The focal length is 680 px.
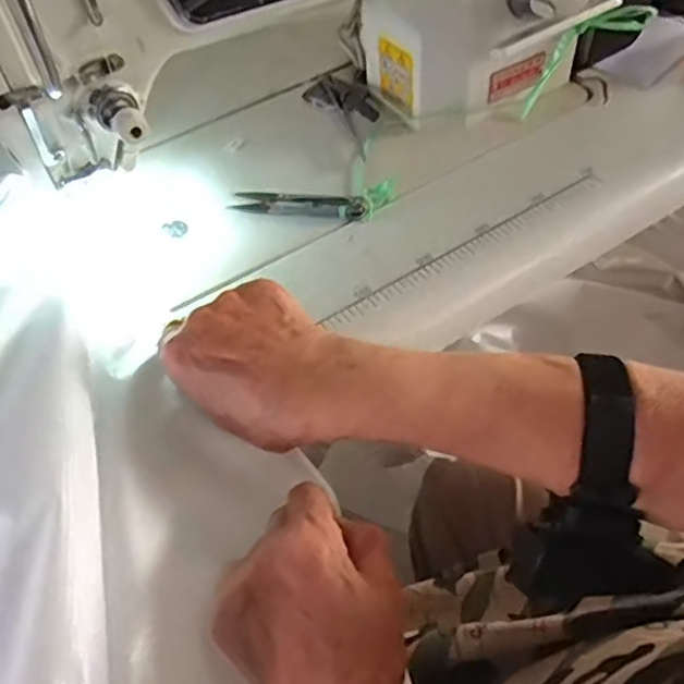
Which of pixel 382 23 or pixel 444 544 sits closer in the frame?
pixel 382 23

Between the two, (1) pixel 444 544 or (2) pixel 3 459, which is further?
(1) pixel 444 544

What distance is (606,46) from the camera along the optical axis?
527 mm

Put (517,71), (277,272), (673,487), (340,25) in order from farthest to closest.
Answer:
(340,25)
(517,71)
(277,272)
(673,487)

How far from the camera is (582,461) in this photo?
312mm

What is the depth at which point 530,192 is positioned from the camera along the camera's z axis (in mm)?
481

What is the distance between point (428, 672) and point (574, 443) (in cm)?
24.3

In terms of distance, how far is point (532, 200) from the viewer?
1.563 ft

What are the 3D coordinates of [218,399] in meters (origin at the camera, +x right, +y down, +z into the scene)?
(-0.062, 0.029, 0.343)

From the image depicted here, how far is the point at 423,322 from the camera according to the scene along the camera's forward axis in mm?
431

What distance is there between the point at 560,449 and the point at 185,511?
0.621 feet

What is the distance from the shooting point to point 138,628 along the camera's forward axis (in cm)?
30.1

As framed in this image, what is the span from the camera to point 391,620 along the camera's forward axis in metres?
0.293

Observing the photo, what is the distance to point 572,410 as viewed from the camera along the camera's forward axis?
1.019ft

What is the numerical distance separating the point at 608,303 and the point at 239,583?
0.573 m

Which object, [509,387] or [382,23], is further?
[382,23]

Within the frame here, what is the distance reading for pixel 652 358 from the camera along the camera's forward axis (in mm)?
757

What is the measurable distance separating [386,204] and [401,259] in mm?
55

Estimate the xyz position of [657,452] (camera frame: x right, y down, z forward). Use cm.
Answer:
(14.0, 4.9, 30.4)

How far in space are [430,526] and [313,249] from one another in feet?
0.973

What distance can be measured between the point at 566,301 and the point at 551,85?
0.273m

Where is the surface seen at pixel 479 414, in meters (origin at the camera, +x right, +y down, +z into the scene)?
(0.063, 0.033, 0.313)

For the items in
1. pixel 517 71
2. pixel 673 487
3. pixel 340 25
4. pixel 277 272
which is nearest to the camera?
pixel 673 487
